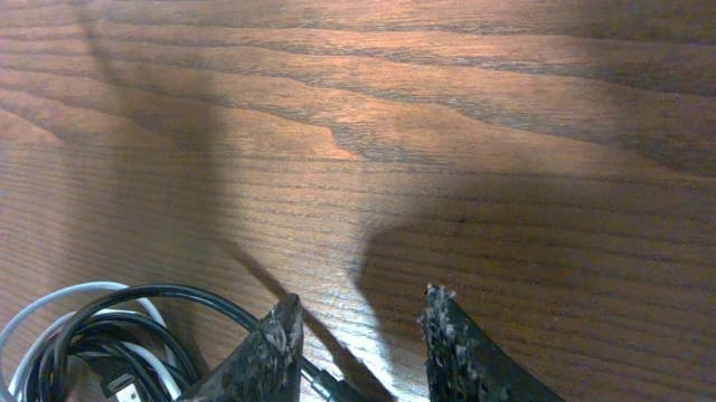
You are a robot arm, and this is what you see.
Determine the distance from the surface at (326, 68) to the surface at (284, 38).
2.5 centimetres
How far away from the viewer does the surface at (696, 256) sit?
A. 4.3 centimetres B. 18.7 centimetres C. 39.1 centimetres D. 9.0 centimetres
D.
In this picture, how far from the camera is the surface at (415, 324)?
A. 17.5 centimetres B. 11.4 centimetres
B.
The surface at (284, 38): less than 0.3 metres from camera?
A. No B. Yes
B.
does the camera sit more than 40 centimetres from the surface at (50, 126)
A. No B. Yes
A.
